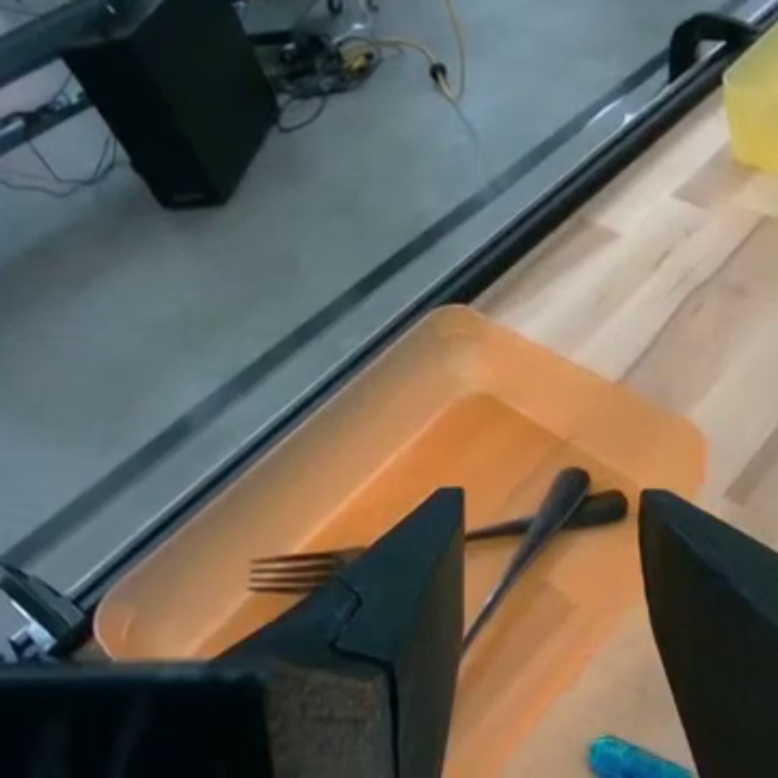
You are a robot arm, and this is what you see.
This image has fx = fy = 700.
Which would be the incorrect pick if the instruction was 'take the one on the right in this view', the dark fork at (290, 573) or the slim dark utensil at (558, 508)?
The dark fork.
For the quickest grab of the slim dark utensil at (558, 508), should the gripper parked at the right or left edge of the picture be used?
Right.
